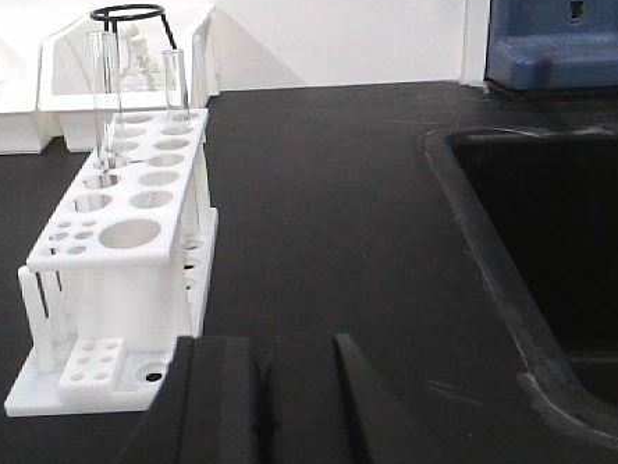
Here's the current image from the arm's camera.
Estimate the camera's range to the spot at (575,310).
The spot at (575,310) sits about 79.7cm away.
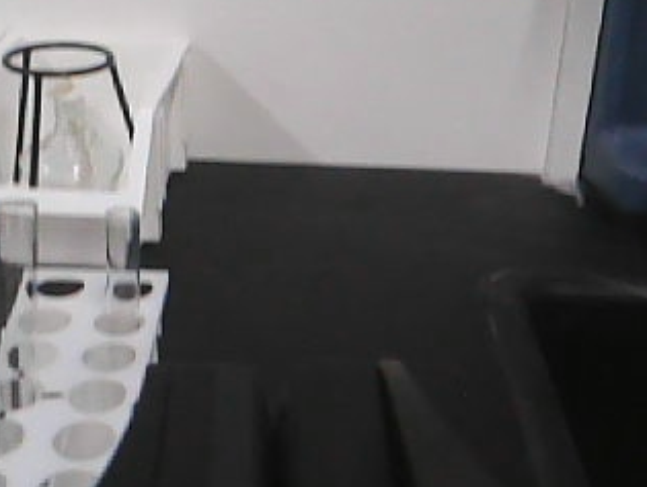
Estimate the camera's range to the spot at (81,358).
The spot at (81,358) sits about 44.3cm away.
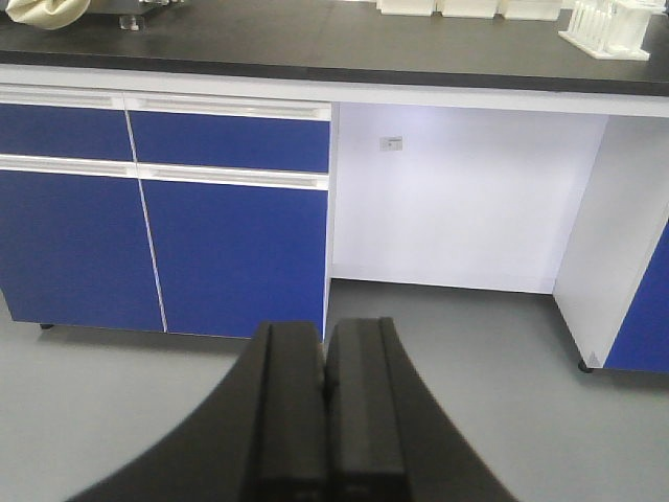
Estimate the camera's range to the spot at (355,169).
The spot at (355,169) sits about 136.9cm away.
